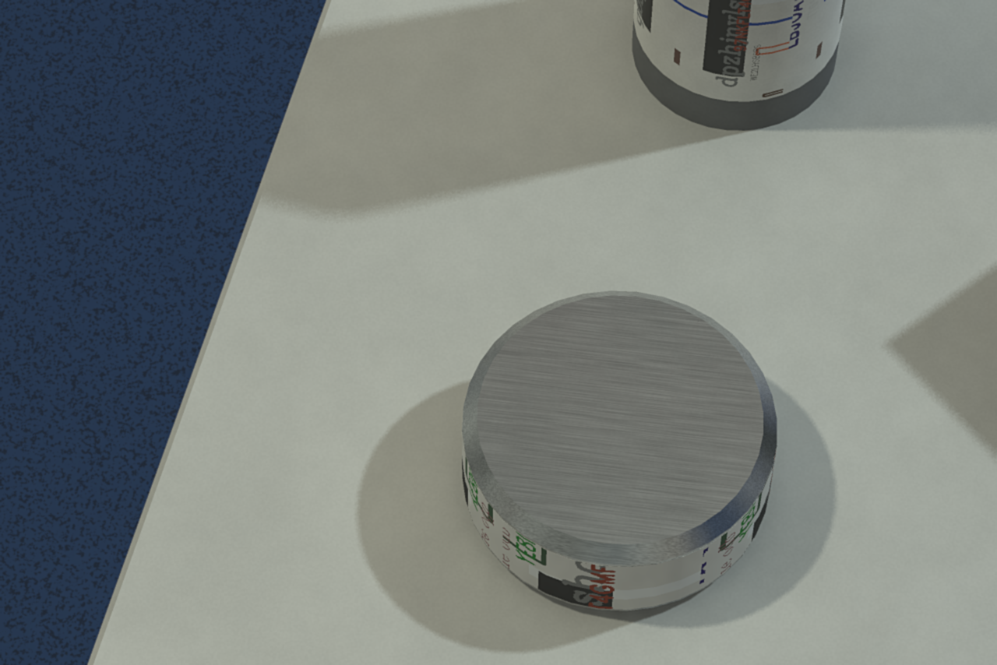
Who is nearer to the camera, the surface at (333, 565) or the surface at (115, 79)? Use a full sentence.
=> Between the surface at (115, 79) and the surface at (333, 565), the nearer to the camera turns out to be the surface at (333, 565).
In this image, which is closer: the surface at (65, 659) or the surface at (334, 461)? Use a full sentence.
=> Comparing the surface at (65, 659) with the surface at (334, 461), the nearer to the camera is the surface at (334, 461).
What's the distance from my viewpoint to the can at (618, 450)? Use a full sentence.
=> The camera is separated from the can at (618, 450) by 0.887 meters.
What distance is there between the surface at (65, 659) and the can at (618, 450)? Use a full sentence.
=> The distance of the surface at (65, 659) from the can at (618, 450) is about 0.997 meters.
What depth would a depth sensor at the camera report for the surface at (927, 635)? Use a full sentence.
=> Along the camera's viewing axis, the surface at (927, 635) is 0.898 meters out.
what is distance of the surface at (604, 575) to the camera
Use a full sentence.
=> The surface at (604, 575) appears at a camera distance of 0.879 meters.
